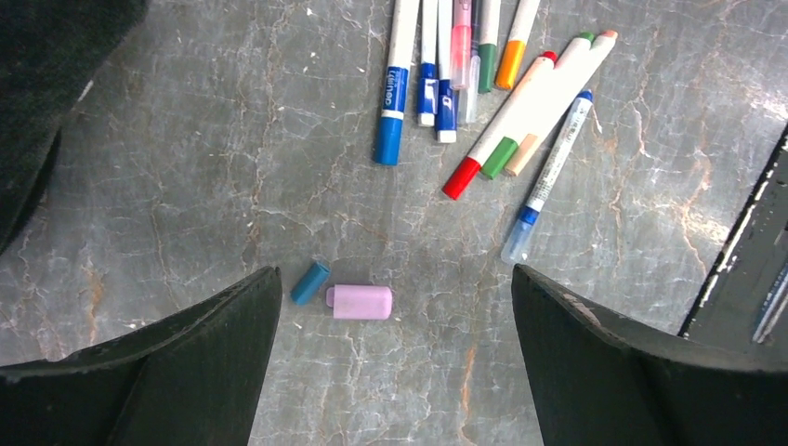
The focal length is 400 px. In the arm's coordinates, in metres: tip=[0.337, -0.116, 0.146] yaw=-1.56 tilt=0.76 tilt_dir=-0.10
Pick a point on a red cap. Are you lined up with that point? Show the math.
Red cap: at (468, 167)
Going straight down, the gripper lands at: (375, 226)
Offset right in the picture ≈ 0.065 m
Offset up in the picture ≈ 0.041 m
Picture right, in the arm's axes = (cos(yaw), sin(yaw)) = (cos(-1.56), sin(-1.56)) = (0.011, -1.000)
Picture up, in the arm's axes = (-sin(yaw), cos(yaw)) = (1.000, 0.011)
Move = offset right · picture right + offset up · picture up = 0.065 · (0.011, -1.000) + 0.041 · (1.000, 0.011) = (0.042, -0.065) m
New position = tip + move = (0.337, -0.116) + (0.042, -0.065) = (0.379, -0.181) m
Length of the move = √(0.042² + (-0.065)²) = 0.077 m
Lined up (within 0.02 m)? 0.077 ≥ 0.02, so no
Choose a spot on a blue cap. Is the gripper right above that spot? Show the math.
Blue cap: at (316, 276)
Going straight down, the gripper lands at: (375, 226)
Offset right in the picture ≈ -0.040 m
Offset up in the picture ≈ -0.032 m
Picture right, in the arm's axes = (cos(yaw), sin(yaw)) = (cos(-1.56), sin(-1.56)) = (0.011, -1.000)
Picture up, in the arm's axes = (-sin(yaw), cos(yaw)) = (1.000, 0.011)
Move = offset right · picture right + offset up · picture up = -0.040 · (0.011, -1.000) + (-0.032) · (1.000, 0.011) = (-0.032, 0.040) m
New position = tip + move = (0.337, -0.116) + (-0.032, 0.040) = (0.305, -0.076) m
Length of the move = √((-0.032)² + 0.040²) = 0.051 m
Lined up (within 0.02 m)? 0.051 ≥ 0.02, so no
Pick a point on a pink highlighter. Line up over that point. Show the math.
Pink highlighter: at (461, 32)
Going straight down, the gripper lands at: (375, 226)
Offset right in the picture ≈ 0.056 m
Offset up in the picture ≈ 0.128 m
Picture right, in the arm's axes = (cos(yaw), sin(yaw)) = (cos(-1.56), sin(-1.56)) = (0.011, -1.000)
Picture up, in the arm's axes = (-sin(yaw), cos(yaw)) = (1.000, 0.011)
Move = offset right · picture right + offset up · picture up = 0.056 · (0.011, -1.000) + 0.128 · (1.000, 0.011) = (0.129, -0.055) m
New position = tip + move = (0.337, -0.116) + (0.129, -0.055) = (0.466, -0.171) m
Length of the move = √(0.129² + (-0.055)²) = 0.140 m
Lined up before moving (within 0.02 m)? 0.140 ≥ 0.02, so no
